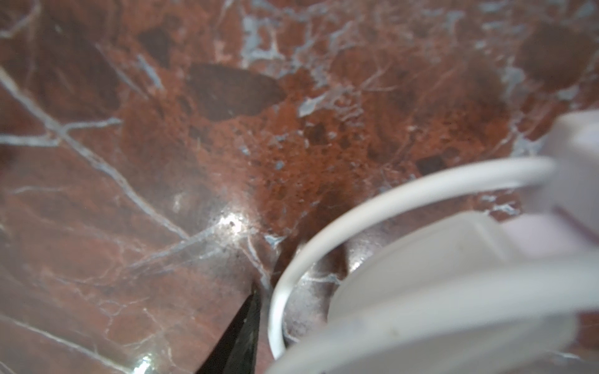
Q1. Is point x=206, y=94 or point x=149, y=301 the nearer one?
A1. point x=206, y=94

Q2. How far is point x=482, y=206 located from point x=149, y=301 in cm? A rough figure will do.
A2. about 15 cm

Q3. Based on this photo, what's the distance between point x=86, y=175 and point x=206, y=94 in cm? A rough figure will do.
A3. about 5 cm

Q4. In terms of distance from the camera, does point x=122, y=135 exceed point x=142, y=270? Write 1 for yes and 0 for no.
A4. 0

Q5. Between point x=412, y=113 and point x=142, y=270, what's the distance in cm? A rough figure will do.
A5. about 12 cm

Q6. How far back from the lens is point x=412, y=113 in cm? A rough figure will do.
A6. about 6 cm

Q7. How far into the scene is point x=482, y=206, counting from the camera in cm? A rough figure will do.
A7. about 8 cm

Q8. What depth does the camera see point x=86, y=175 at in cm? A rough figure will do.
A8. about 7 cm

